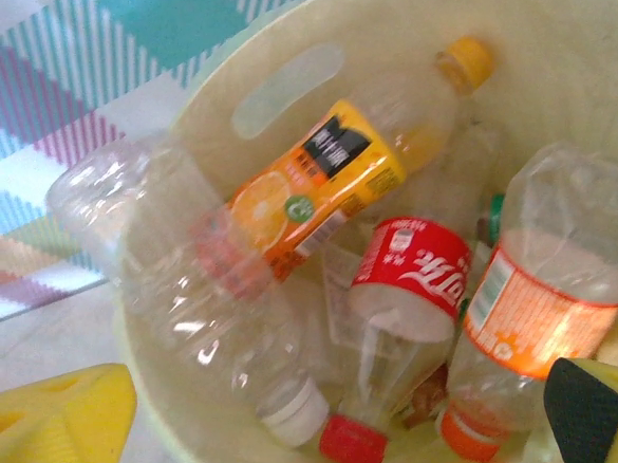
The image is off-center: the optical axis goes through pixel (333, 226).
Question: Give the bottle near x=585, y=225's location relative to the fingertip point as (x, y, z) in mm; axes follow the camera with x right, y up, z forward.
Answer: (89, 35, 55)

